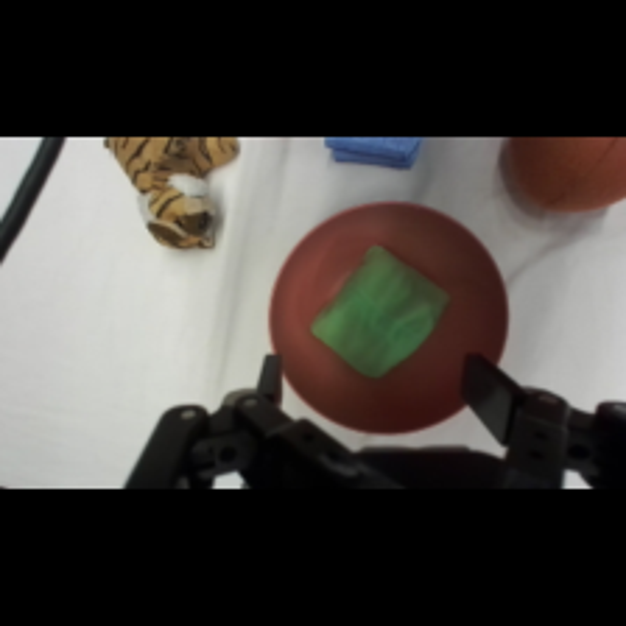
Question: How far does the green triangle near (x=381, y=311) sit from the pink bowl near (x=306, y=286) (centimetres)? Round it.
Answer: It's about 7 centimetres.

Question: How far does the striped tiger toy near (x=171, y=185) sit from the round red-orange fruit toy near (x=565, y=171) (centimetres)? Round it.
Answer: It's about 29 centimetres.

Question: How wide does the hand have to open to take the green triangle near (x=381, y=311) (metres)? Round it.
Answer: 0.08 metres wide.

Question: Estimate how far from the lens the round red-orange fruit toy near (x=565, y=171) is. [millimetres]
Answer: It's 230 millimetres away.

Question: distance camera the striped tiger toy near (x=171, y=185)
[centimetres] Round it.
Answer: Maybe 27 centimetres.

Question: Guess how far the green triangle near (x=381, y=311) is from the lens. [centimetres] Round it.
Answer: Roughly 29 centimetres from the viewpoint.

